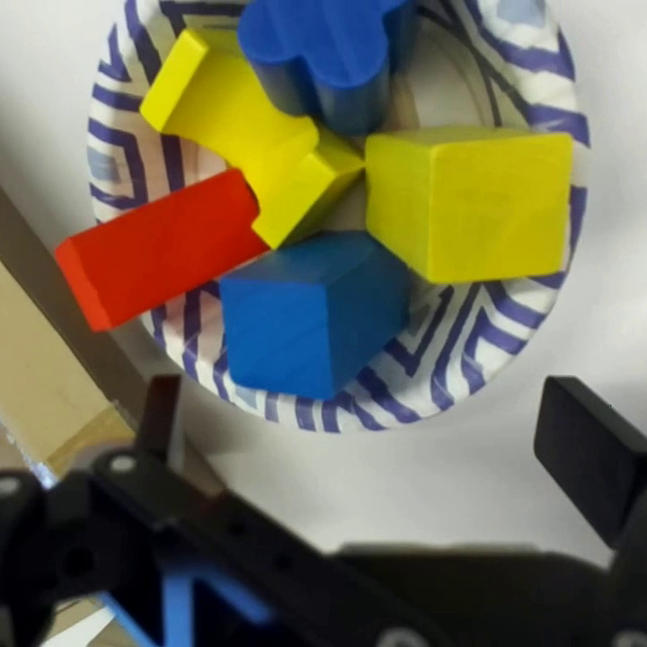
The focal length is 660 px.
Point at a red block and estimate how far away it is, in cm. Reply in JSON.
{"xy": [164, 248], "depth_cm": 18.9}
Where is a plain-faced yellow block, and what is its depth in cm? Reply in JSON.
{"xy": [490, 206], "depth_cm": 13.2}
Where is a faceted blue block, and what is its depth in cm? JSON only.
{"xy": [313, 310], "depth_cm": 15.1}
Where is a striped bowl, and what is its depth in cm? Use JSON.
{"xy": [427, 385], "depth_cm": 17.6}
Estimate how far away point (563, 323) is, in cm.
19.1
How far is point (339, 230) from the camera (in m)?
0.201
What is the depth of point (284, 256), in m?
0.176
